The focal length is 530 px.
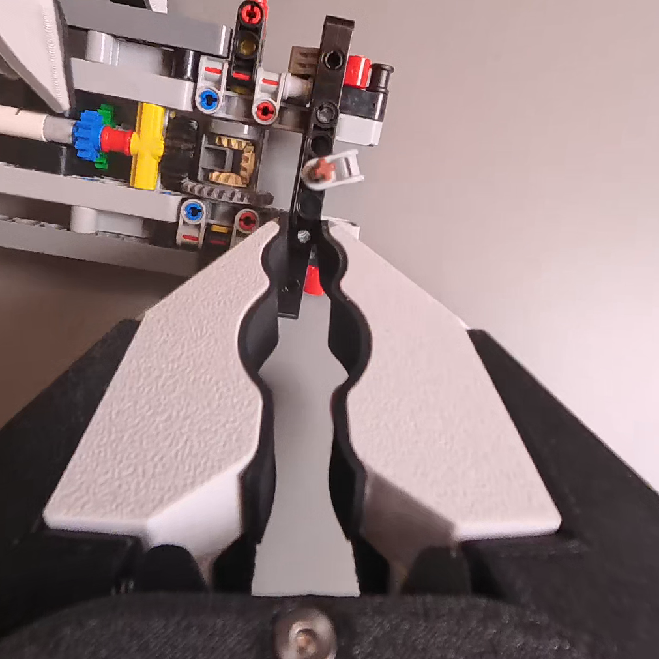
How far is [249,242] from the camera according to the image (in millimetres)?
118

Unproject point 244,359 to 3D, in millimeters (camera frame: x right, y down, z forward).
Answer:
(-15, 4, 91)

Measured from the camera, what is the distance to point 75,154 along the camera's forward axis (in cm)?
15.0

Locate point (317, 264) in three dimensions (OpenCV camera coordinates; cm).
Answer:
(-0.4, -2.0, 15.1)

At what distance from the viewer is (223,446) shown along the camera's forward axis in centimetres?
7.4

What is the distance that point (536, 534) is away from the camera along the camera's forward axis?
0.221ft

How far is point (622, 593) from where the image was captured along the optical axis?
62 millimetres

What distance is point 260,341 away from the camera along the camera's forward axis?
101 mm

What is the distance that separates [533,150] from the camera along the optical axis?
0.612 feet

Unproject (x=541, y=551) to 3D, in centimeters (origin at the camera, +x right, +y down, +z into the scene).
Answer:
(2.4, 2.5, 6.5)

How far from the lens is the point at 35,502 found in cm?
6.7

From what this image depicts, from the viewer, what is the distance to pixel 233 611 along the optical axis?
0.180ft
